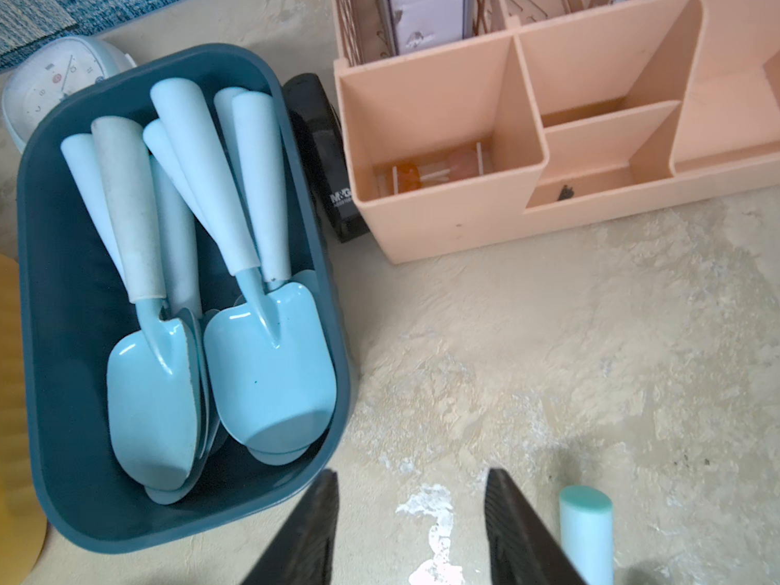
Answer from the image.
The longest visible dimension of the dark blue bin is 0.246 m.
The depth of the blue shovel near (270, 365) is 0.210 m.
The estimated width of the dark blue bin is 0.170 m.
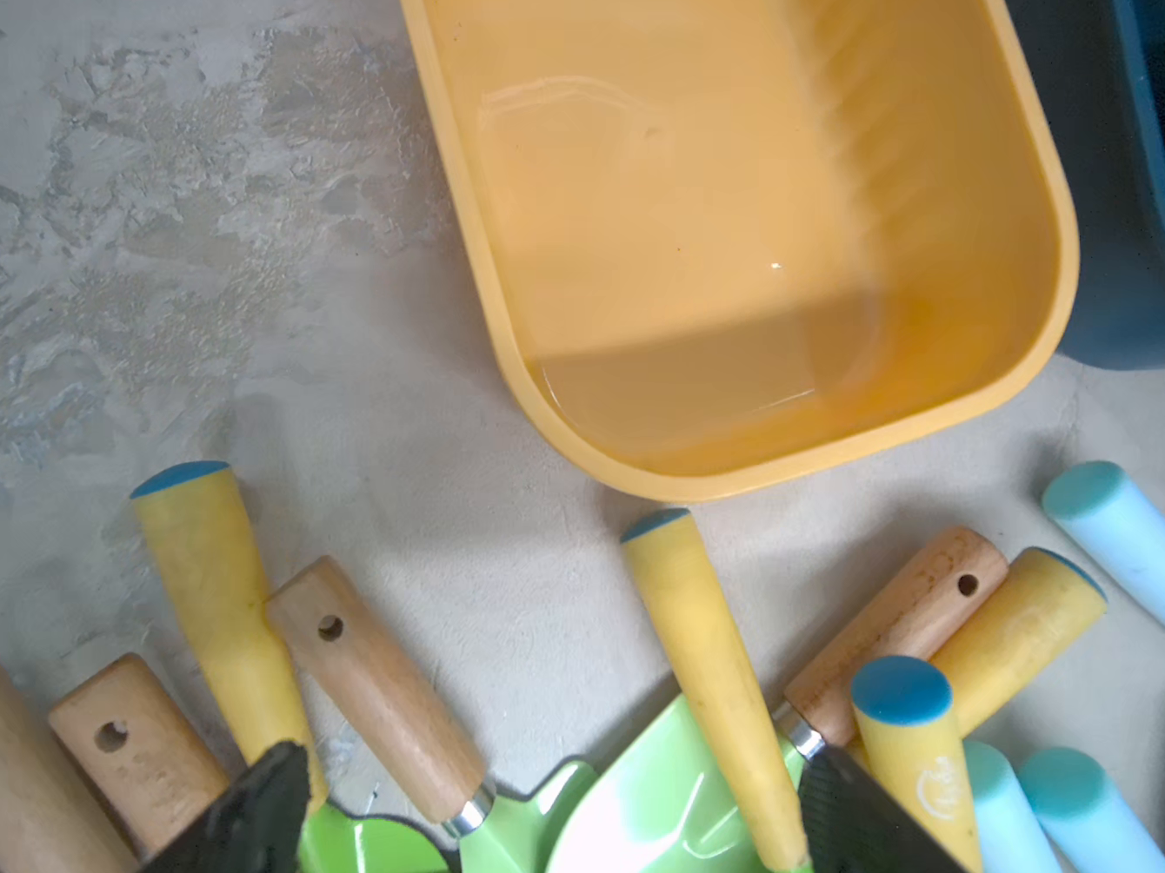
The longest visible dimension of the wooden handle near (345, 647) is 0.079 m.
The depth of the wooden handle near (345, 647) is 0.164 m.
